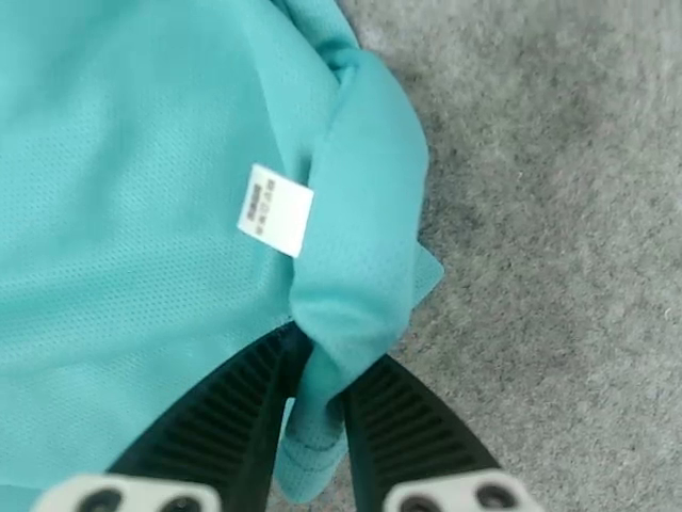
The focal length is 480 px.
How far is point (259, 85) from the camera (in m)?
0.126
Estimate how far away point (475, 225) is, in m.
0.166
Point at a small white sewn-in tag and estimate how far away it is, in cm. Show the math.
Pixel: (275, 211)
Opposite edges: (267, 244), (284, 177)
Size in pixels = √((284 − 267)² + (244 − 177)²) = 69 px
Physical size ≈ 1.8 cm
Distance = focal length × physical size ÷ size in pixels = 480 × 1.8 ÷ 69 = 12.5 cm
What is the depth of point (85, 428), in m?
0.136
